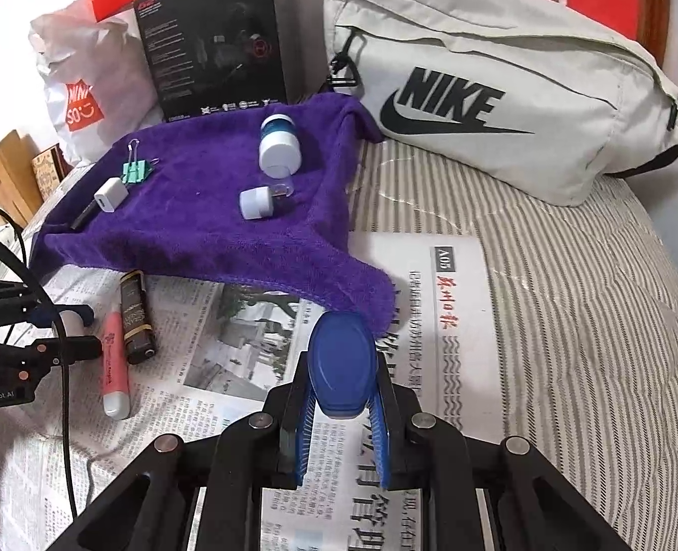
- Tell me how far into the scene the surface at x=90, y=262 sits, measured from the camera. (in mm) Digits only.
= 219
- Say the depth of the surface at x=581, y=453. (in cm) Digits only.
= 11.1
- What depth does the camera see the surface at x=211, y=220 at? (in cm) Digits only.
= 23.6
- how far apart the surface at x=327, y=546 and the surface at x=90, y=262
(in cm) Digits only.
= 28.7
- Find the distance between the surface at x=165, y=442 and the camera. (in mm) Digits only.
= 61
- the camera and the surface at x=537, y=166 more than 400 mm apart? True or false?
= False
